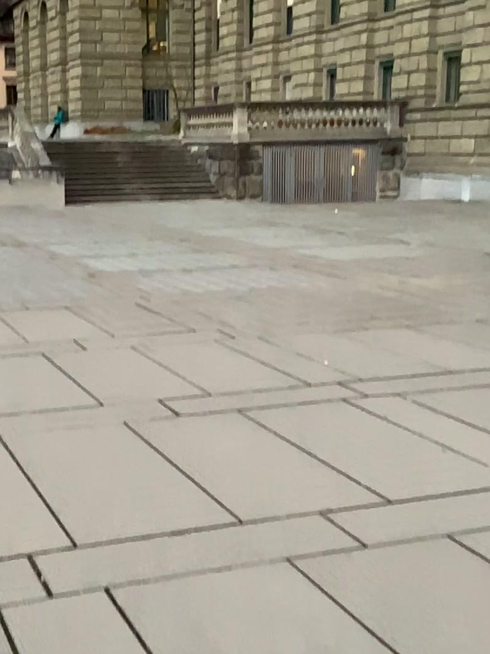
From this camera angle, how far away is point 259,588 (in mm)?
3622

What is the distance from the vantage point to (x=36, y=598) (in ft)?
11.5

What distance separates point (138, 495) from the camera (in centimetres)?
457

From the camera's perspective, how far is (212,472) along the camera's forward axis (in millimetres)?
4953

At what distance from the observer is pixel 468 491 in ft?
15.7

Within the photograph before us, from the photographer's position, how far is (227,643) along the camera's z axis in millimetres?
3203

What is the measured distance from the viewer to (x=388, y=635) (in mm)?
3304

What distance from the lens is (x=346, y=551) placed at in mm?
3999

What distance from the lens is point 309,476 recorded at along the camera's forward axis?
4.96 meters
